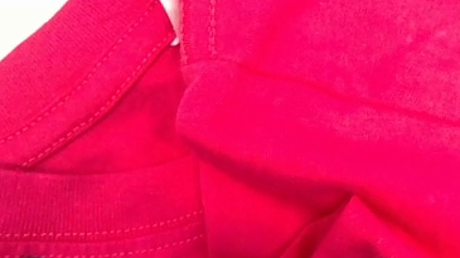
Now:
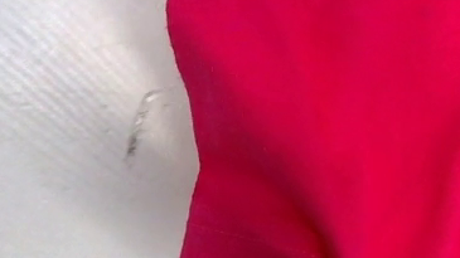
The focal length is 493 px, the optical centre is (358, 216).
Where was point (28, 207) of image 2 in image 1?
out of view
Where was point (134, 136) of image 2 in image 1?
out of view
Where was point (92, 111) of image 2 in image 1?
out of view
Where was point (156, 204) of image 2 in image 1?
out of view
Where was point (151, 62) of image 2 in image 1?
out of view
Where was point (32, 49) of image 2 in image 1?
out of view
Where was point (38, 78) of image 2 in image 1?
out of view
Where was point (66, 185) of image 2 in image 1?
out of view
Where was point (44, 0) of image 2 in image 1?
out of view
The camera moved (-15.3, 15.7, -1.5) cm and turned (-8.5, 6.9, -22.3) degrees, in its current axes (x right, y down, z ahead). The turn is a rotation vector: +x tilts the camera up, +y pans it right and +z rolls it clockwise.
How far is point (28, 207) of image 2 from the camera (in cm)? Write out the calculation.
Match in image 1: out of view, so can't triangulate
Depth by eye ≈ 16.0 cm
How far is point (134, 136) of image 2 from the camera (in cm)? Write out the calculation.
Match in image 1: out of view, so can't triangulate
Depth by eye ≈ 16.2 cm
